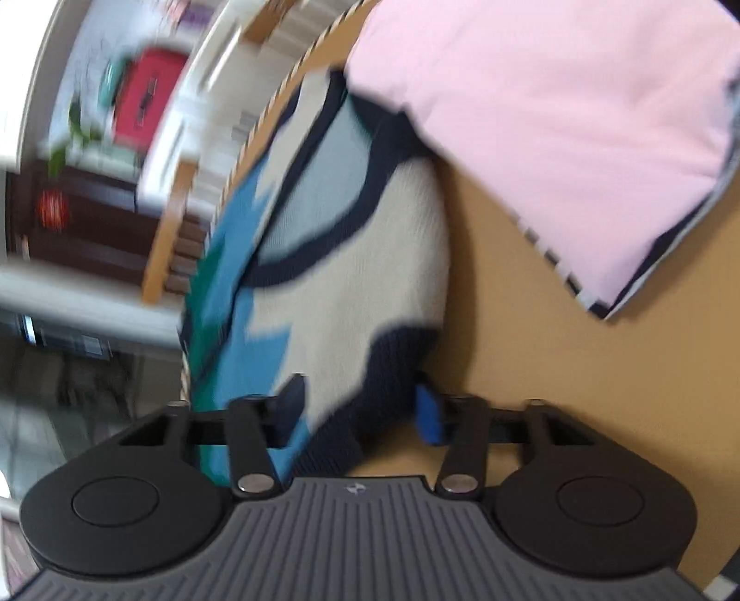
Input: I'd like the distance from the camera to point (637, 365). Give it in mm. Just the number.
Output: 104
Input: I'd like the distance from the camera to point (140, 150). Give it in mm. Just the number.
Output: 1173
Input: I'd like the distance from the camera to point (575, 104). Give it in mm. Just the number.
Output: 109
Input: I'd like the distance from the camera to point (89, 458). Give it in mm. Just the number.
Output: 51
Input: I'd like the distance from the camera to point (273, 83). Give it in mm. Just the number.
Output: 1030
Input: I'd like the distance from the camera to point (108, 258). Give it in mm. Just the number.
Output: 1808
